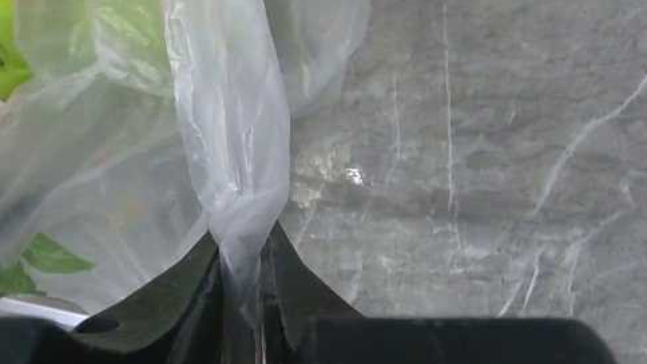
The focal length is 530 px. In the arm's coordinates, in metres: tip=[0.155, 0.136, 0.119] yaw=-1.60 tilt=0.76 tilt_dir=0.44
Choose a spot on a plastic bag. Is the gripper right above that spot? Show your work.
Plastic bag: pixel (215, 88)
Spot straight below the gripper: (352, 159)
Offset right in the image ~ -0.010 m
Offset up in the image ~ 0.040 m
Image right, in the arm's axes = (cos(yaw), sin(yaw)) = (cos(-1.60), sin(-1.60)) = (-0.029, -1.000)
Image up, in the arm's axes = (-sin(yaw), cos(yaw)) = (1.000, -0.029)
Move = offset right * image right + offset up * image up = -0.010 * (-0.029, -1.000) + 0.040 * (1.000, -0.029) = (0.040, 0.009) m
Goal = tip + move = (0.155, 0.136) + (0.040, 0.009) = (0.195, 0.145) m
Length of the move = sqrt(0.040**2 + 0.009**2) = 0.041 m
Lined up (within 0.02 m)? 0.041 >= 0.02, so no
